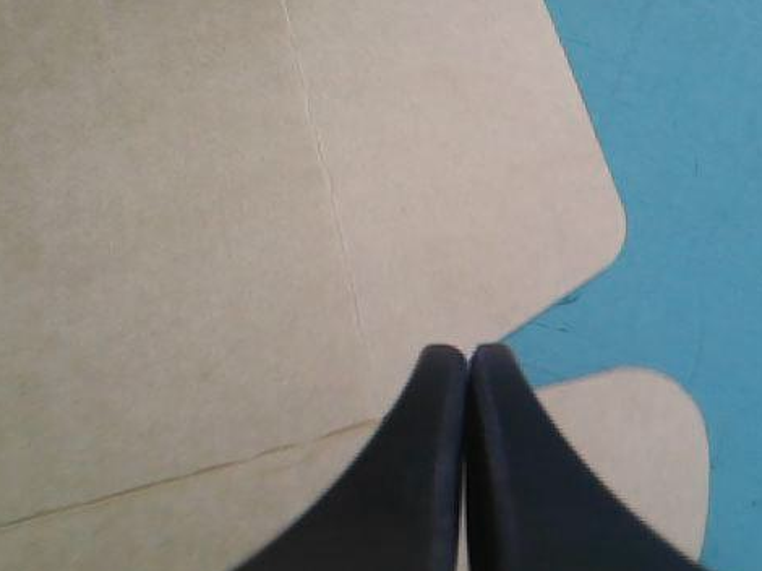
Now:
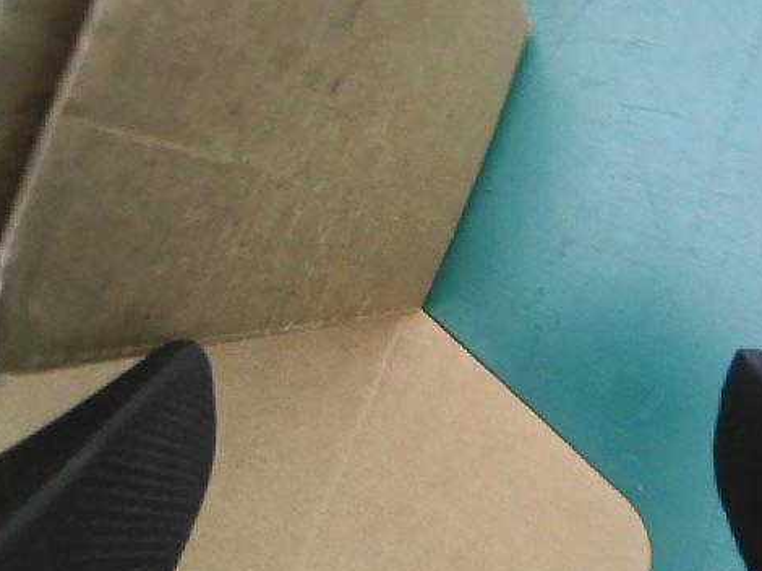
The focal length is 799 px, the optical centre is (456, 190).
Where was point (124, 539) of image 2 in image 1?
on the gripper
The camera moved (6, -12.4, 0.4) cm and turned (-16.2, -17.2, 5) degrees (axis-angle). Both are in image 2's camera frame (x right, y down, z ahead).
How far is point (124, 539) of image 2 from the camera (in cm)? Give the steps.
Same point in image 1: it moves with the camera, so can't triangulate
Depth by eye: about 9.4 cm
